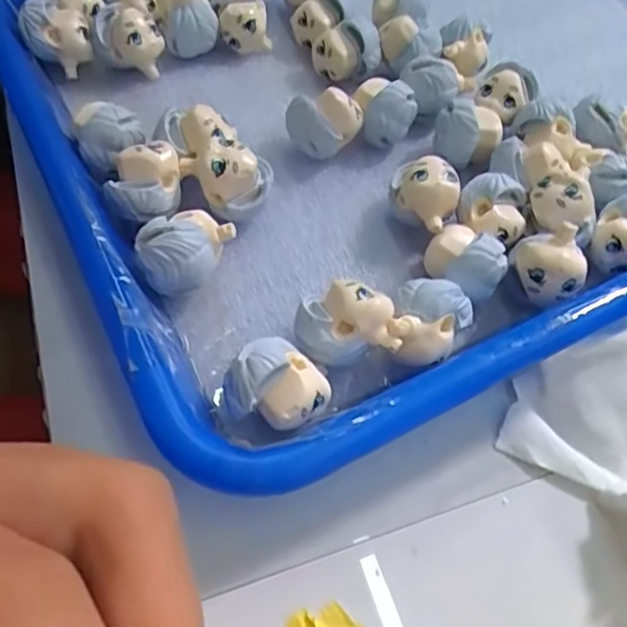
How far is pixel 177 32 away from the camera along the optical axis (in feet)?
0.803

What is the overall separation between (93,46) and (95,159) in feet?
0.211

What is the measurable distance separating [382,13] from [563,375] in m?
0.181

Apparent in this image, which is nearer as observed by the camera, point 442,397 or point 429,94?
point 442,397

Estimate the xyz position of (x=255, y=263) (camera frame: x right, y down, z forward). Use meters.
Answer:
(-0.020, -0.017, 0.203)

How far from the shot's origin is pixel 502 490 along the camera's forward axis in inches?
6.92

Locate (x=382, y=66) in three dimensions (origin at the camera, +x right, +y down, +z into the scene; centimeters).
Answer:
(2.9, -10.4, 25.4)

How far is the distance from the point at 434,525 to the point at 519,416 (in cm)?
4.3

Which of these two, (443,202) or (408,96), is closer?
(443,202)

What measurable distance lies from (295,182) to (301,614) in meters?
0.142

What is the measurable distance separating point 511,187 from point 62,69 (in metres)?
0.180

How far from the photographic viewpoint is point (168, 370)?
156mm

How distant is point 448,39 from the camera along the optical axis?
25.4cm

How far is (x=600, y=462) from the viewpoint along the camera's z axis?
17.9cm

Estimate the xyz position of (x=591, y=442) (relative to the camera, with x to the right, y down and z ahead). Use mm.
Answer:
(83, 39, 180)

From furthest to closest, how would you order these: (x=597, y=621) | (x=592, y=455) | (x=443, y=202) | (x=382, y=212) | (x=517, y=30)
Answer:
(x=517, y=30)
(x=382, y=212)
(x=443, y=202)
(x=592, y=455)
(x=597, y=621)

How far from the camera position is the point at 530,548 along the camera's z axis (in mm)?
168

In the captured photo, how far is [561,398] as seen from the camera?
0.601ft

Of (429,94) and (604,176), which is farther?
(429,94)

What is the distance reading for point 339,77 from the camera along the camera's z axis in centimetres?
25.3

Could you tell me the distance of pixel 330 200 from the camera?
0.220m

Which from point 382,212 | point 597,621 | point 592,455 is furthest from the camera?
point 382,212

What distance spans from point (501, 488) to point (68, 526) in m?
0.126
